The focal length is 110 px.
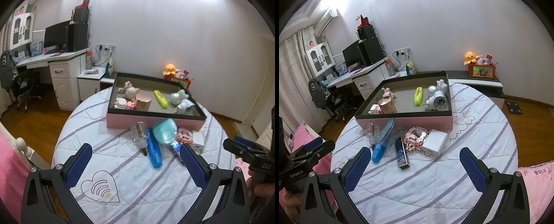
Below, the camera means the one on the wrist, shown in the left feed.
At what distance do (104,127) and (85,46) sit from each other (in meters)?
1.367

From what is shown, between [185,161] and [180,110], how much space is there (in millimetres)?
260

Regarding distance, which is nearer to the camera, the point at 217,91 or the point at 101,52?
the point at 101,52

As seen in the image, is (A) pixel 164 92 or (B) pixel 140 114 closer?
(B) pixel 140 114

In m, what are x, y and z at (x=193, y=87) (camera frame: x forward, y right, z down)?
(1.486, 0.950, -0.414)

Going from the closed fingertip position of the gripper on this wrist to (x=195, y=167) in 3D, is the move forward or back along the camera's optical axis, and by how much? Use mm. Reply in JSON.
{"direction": "back", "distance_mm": 61}

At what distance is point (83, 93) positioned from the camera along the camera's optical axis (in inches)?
48.38

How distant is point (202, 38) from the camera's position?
3.200 ft

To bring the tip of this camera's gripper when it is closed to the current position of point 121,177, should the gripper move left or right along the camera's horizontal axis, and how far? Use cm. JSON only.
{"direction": "left", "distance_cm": 2.4}

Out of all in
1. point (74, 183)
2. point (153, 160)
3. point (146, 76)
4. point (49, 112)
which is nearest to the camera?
point (74, 183)

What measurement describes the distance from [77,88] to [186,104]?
1.259 metres

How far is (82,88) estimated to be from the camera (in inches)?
46.71

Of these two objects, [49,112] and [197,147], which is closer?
[197,147]

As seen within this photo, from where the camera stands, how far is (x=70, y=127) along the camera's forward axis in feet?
0.742

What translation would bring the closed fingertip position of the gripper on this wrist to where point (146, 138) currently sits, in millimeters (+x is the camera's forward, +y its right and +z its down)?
(98, 26, 20)

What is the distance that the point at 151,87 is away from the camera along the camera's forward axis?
44.1cm

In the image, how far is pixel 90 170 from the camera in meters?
0.162

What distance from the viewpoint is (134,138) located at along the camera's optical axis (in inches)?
9.39

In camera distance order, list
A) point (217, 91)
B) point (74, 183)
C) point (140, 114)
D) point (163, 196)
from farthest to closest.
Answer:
point (217, 91) > point (140, 114) > point (163, 196) > point (74, 183)

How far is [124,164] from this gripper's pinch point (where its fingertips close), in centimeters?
8.8

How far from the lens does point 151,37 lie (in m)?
1.089

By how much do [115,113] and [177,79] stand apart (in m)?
1.217

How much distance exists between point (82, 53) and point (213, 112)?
2.484m

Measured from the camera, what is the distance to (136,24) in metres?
0.992

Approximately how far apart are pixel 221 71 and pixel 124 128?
191.0 centimetres

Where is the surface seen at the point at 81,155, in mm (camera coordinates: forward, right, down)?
(83, -49, 38)

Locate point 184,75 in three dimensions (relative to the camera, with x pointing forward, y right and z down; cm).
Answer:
(131.6, 70.5, -53.6)
